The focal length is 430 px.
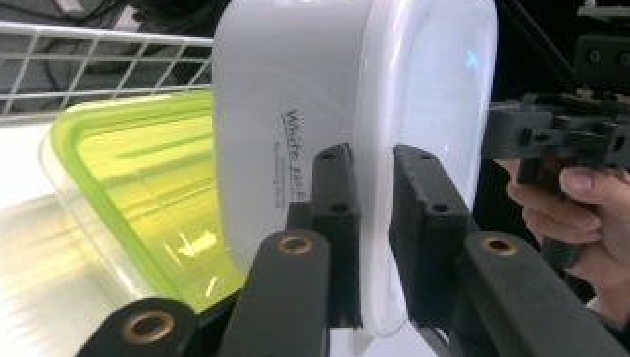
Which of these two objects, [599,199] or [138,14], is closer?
[599,199]

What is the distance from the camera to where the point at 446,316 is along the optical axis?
0.08 metres

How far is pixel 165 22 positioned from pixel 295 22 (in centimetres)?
162.0

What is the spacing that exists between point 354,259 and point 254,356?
3.5 cm

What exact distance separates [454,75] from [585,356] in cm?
15.1

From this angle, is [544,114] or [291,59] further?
[544,114]

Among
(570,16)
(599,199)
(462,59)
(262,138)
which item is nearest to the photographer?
(262,138)

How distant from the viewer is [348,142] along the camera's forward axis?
0.405 ft

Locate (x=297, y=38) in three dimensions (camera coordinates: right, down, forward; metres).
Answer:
(-0.005, -0.042, 0.129)

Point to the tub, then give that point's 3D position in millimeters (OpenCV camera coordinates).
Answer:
(360, 104), at (12, -19, 111)

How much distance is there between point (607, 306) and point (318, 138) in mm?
277

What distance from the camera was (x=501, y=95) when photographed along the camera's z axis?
111.0 centimetres

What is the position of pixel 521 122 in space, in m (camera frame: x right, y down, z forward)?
(0.097, -0.026, 0.195)

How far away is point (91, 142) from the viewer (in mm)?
187

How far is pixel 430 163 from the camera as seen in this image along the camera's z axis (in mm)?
98

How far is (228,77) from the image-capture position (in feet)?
0.49

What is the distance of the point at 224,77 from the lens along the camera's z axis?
150mm

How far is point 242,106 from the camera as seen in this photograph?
149 mm
